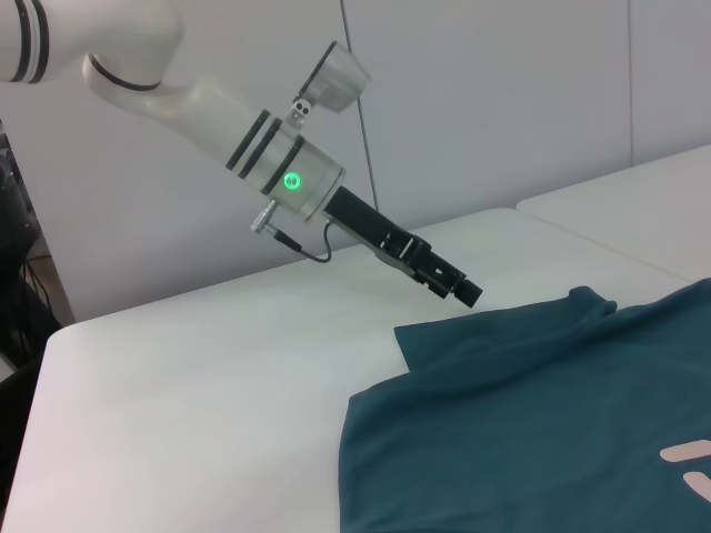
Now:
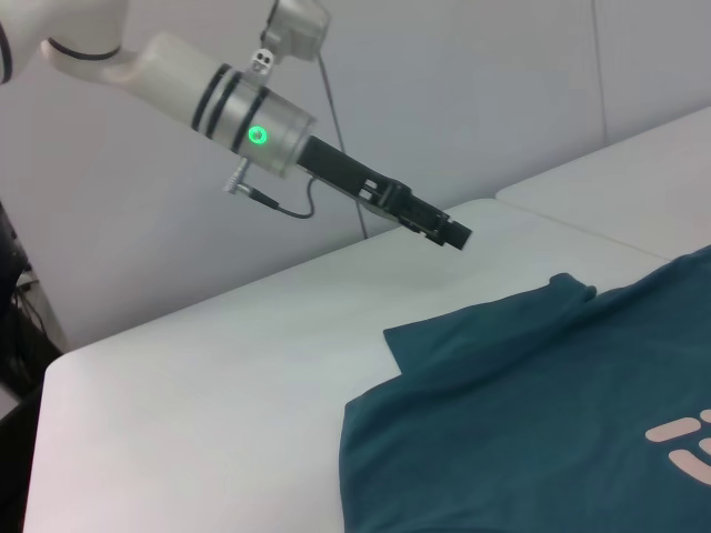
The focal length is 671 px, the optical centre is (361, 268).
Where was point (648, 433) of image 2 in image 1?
[663, 452]
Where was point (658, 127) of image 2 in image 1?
[687, 152]
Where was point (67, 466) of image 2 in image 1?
[60, 435]
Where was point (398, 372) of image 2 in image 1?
[406, 370]
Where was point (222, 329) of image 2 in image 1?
[229, 313]
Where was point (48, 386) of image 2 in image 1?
[47, 358]
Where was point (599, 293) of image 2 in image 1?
[619, 309]
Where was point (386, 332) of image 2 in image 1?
[396, 329]
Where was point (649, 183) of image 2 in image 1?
[676, 206]
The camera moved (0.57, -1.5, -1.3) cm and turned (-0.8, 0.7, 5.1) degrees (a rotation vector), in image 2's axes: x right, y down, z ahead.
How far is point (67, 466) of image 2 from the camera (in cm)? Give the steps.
Same point in image 1: (60, 435)
Lens distortion: small
With the camera's turn undone = (60, 435) rotated by (0.8, -0.7, -5.1) degrees = (67, 452)
Disparity in y = 452 - 466 = -14 px
Pixels from centre = 452 - 268 = 184 px
Depth = (focal length * move down - pixels from centre * move ahead) / disparity = (671 * (-1.5) - 184 * (-1.3)) / (-14) = (-1006.5 - (-239.2)) / (-14) = -767.3 / (-14) = 54.8 cm
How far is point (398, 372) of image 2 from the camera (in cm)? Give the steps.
Same point in image 1: (406, 370)
Lens distortion: small
With the camera's turn undone = (406, 370) rotated by (0.8, -0.7, -5.1) degrees = (406, 356)
Disparity in y = 356 - 372 = -16 px
Pixels from centre = 356 - 268 = 88 px
Depth = (focal length * move down - pixels from centre * move ahead) / disparity = (671 * (-1.5) - 88 * (-1.3)) / (-16) = (-1006.5 - (-114.4)) / (-16) = -892.1 / (-16) = 55.8 cm
